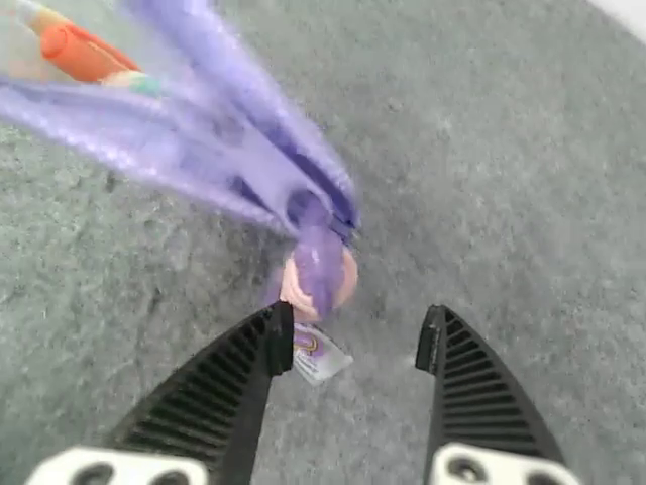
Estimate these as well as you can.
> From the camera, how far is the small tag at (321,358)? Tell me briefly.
Depth: 0.262 m.
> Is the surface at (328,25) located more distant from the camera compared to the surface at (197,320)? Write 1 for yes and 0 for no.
1
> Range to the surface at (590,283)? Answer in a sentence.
The camera is 0.291 m from the surface at (590,283).
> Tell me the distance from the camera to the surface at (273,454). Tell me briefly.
About 0.248 m from the camera.
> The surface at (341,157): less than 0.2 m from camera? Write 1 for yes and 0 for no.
0
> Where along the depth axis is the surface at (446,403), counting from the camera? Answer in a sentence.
Its depth is about 0.093 m.
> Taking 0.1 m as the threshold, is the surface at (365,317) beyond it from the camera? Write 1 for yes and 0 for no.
1
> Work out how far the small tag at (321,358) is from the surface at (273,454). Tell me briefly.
Approximately 0.056 m.
